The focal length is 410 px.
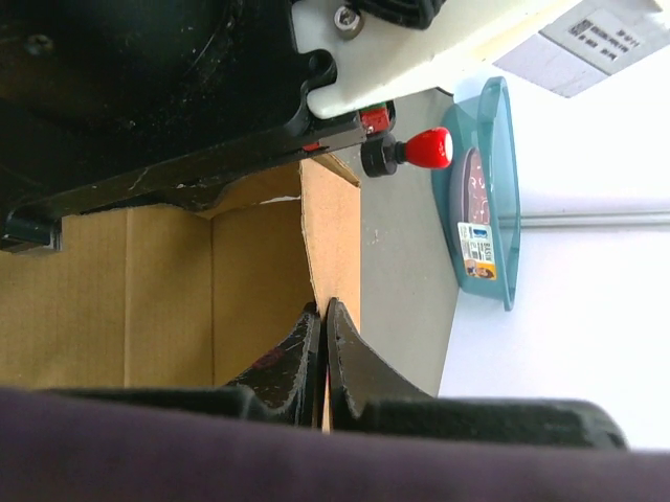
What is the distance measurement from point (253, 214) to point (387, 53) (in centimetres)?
14.5

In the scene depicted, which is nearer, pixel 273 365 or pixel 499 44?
pixel 499 44

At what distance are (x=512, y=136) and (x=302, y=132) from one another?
28.51 inches

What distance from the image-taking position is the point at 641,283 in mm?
674

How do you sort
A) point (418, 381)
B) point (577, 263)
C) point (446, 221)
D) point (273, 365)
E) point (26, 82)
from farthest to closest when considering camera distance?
point (577, 263) > point (446, 221) > point (418, 381) > point (273, 365) > point (26, 82)

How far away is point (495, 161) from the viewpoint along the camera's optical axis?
29.41 inches

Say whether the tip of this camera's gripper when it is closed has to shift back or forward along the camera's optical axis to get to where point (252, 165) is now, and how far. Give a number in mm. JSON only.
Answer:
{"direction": "back", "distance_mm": 54}

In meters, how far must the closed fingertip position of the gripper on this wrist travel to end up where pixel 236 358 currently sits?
0.083

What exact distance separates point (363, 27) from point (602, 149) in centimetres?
77.9

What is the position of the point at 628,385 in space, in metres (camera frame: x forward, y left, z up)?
(0.578, -0.418, -0.187)

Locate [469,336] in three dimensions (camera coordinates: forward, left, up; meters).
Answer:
(0.721, -0.237, -0.144)

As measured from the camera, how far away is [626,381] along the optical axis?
0.582 m

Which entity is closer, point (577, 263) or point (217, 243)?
point (217, 243)

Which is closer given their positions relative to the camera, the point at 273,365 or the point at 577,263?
the point at 273,365

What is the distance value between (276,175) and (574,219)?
2.601ft

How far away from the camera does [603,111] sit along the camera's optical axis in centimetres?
64.8

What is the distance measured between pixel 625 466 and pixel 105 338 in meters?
0.181

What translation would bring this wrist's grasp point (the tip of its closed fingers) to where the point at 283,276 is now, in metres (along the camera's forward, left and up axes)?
(0.051, 0.021, 0.009)

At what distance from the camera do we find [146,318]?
0.599 feet

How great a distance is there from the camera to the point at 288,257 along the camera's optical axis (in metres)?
0.199

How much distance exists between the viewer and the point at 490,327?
71.9 centimetres

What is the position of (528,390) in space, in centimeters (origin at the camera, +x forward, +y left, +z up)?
(62.1, -29.5, -20.8)

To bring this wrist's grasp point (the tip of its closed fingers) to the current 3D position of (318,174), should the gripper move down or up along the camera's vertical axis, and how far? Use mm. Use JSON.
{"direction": "up", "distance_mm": 47}

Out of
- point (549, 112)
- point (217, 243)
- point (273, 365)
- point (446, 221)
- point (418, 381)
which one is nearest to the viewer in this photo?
point (273, 365)

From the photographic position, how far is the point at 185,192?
158mm

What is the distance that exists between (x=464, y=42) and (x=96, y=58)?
58mm

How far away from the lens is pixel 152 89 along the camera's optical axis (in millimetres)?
75
